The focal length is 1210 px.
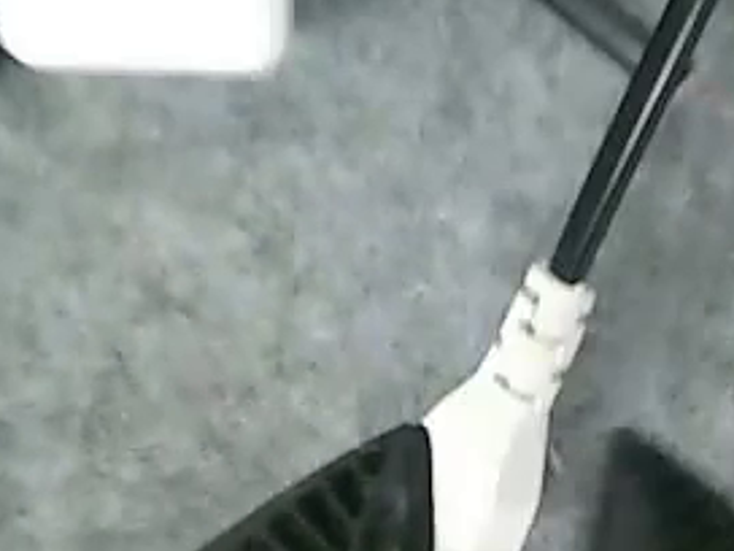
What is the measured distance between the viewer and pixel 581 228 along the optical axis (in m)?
0.136

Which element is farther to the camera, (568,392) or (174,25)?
(568,392)

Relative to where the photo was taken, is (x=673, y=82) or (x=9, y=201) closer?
(x=673, y=82)

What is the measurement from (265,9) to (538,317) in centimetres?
4.5

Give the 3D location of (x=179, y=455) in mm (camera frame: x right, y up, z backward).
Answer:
(-25, -24, -169)

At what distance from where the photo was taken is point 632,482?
0.389ft

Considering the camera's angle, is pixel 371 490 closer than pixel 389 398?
Yes

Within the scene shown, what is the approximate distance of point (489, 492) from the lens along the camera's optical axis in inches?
5.59

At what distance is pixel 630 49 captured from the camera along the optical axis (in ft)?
0.487

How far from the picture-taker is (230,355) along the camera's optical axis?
0.165 meters

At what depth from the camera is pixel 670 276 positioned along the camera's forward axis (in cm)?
15.7

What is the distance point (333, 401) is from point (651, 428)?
0.142 feet

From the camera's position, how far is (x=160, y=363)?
0.166 meters

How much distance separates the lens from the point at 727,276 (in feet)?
0.511

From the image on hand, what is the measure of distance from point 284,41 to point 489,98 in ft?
0.097

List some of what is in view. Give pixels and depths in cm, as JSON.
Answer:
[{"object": "small white two-prong plug", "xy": [487, 479], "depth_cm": 14.2}]

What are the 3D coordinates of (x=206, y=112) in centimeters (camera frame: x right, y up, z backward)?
(-2.0, 2.1, -15.8)
